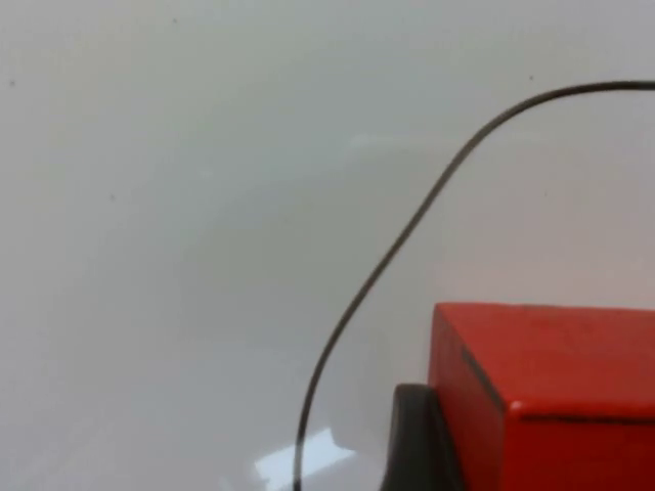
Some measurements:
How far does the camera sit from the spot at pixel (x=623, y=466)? Estimated at 7.0 cm.
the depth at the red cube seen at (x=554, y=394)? Around 7.1 cm.
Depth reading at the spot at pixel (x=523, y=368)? Its depth is about 8.0 cm.
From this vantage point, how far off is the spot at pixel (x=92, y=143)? Estimated at 12.3 cm.
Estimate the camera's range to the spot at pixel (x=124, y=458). Close to 13.2 cm.
